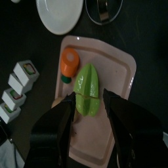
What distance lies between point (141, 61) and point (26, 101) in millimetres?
356

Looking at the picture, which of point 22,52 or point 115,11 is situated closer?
point 115,11

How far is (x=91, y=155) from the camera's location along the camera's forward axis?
28.8 cm

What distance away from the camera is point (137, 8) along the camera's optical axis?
210 millimetres

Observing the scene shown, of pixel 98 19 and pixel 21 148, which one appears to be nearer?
pixel 98 19

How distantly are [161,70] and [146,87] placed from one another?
0.119 feet

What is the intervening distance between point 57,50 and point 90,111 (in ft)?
0.510

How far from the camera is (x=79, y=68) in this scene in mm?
262

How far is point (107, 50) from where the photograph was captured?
225 millimetres

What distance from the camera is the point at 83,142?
11.36 inches

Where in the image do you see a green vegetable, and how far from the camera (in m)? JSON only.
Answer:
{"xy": [88, 90], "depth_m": 0.226}

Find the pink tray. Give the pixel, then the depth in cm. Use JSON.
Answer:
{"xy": [121, 66], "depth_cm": 23.0}

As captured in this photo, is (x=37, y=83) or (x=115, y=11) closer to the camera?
(x=115, y=11)

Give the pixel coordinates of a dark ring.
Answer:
[105,8]

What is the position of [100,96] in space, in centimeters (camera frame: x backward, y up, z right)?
(-25.5, -2.5, 3.8)

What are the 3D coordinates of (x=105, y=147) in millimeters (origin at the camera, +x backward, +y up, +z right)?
(-270, -126, 57)

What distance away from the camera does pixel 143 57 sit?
8.54 inches

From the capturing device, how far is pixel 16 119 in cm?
37.7

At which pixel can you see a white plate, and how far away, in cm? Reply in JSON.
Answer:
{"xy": [60, 14], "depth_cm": 25.9}

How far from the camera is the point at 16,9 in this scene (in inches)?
12.37
